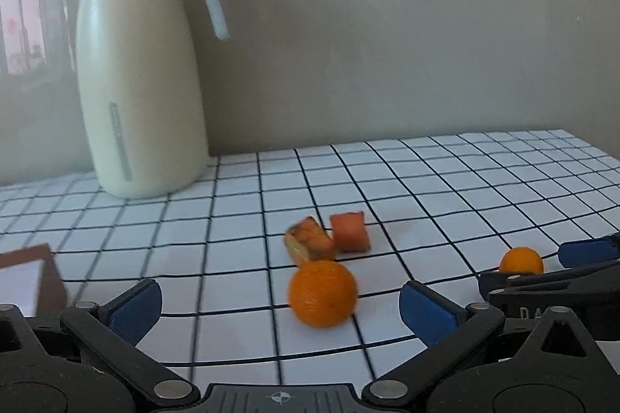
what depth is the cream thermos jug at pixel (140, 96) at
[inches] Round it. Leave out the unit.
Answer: 13
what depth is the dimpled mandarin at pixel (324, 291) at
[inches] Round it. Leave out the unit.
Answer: 8
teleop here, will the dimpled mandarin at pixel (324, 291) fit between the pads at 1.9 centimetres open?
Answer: No.
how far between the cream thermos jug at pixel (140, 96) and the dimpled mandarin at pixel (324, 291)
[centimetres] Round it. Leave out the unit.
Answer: 25
